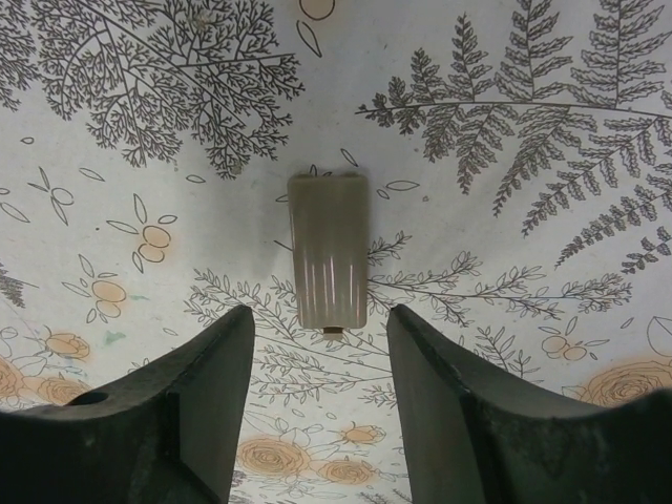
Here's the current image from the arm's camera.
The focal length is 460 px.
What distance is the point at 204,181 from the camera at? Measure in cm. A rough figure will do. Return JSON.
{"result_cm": 14}

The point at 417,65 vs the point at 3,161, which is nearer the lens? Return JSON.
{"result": "point at 417,65"}

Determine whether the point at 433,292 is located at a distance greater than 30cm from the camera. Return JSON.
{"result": false}

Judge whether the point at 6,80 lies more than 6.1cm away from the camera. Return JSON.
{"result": true}

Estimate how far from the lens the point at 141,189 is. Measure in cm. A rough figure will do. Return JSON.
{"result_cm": 14}

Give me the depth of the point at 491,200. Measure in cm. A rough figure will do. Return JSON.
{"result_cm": 14}

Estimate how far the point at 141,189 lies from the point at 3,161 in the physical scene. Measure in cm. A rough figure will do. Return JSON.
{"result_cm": 4}

